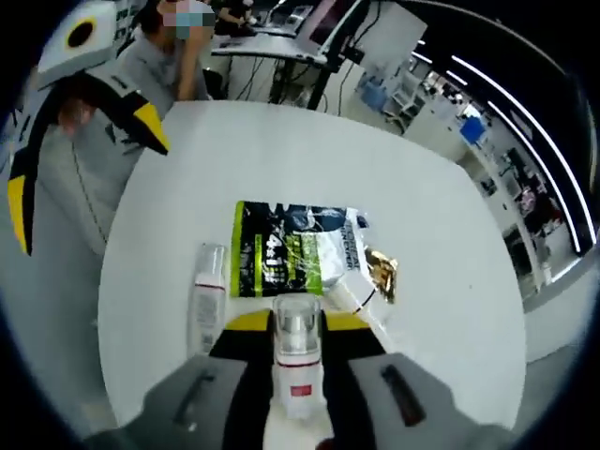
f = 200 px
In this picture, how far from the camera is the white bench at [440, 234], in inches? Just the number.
12.7
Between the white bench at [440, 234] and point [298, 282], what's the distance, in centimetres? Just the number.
31.3
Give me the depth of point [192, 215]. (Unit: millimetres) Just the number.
206
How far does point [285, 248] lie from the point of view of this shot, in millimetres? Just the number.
215
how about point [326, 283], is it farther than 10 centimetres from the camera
Yes
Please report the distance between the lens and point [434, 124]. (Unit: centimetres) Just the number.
185.8
